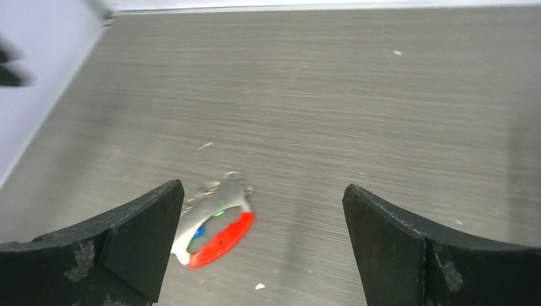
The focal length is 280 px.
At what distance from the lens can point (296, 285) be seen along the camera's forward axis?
13.57 inches

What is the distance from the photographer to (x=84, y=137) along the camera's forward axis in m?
0.56

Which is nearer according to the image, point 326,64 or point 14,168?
point 326,64

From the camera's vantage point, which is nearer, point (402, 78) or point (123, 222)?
point (123, 222)

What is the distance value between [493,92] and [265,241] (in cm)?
38.5

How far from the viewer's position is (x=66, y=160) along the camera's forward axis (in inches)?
21.35

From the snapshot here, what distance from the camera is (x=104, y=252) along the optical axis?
79mm

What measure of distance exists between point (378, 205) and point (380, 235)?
0.038 ft

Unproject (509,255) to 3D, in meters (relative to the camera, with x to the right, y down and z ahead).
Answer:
(0.043, 0.018, 0.049)

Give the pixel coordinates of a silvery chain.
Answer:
(209, 187)

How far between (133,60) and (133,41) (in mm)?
69

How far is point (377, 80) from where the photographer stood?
442mm

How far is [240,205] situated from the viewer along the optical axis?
1.341 feet

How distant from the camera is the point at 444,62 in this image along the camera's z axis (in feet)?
1.40

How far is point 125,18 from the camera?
712 millimetres

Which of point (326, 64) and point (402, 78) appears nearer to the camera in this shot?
point (402, 78)

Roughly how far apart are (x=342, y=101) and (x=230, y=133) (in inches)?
7.54

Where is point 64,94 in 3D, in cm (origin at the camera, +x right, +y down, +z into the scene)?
(-47.2, -14.6, 63.7)
